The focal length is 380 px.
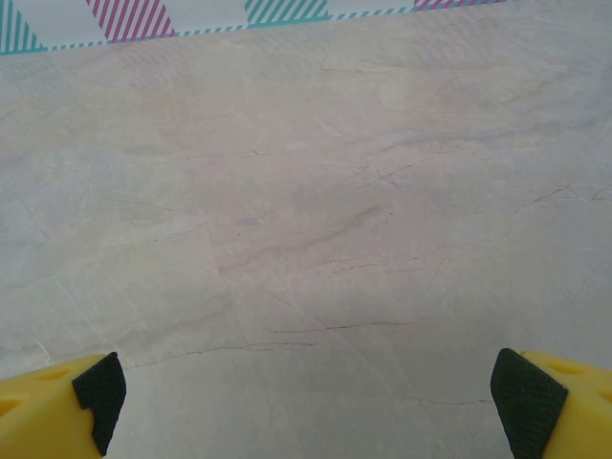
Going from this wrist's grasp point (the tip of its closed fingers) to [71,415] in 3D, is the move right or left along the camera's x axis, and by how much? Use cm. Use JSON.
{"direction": "left", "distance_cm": 4.7}

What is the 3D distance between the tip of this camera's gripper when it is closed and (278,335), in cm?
8.3

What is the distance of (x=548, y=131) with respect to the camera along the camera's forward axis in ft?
0.755

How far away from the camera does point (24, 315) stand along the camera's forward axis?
7.93 inches

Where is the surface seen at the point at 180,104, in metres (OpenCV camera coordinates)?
(-0.101, -0.105, 0.311)

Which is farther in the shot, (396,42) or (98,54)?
(98,54)

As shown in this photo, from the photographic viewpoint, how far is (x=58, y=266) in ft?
0.720

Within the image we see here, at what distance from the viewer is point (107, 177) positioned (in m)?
0.265

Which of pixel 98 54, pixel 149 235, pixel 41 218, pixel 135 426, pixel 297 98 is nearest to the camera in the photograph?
pixel 135 426

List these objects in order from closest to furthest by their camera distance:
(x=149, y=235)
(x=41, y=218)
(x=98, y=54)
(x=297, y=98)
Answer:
(x=149, y=235) → (x=41, y=218) → (x=297, y=98) → (x=98, y=54)

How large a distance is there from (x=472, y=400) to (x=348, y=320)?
0.059 meters

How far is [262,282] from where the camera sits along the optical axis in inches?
7.59

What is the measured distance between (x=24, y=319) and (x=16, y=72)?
0.339 meters

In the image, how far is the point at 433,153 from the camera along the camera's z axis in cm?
23.3

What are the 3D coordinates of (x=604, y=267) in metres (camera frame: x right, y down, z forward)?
(0.140, 0.017, 0.172)

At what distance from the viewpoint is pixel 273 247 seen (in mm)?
206

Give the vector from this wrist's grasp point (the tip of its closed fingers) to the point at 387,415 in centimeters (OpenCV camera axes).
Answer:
(3.2, 3.8, 5.4)

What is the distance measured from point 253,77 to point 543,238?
25.0 centimetres

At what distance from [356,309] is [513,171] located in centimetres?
12.5

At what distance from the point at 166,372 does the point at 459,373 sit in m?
0.127

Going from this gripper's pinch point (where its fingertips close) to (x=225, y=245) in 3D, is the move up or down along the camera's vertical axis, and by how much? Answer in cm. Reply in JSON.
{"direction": "up", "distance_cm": 2.7}

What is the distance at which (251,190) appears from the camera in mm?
235

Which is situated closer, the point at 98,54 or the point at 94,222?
the point at 94,222

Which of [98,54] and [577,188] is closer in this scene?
[577,188]

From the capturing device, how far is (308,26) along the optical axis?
36.8 cm

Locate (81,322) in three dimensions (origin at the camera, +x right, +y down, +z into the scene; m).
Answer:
(-0.114, 0.048, 0.194)

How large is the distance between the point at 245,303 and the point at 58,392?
11.7 centimetres
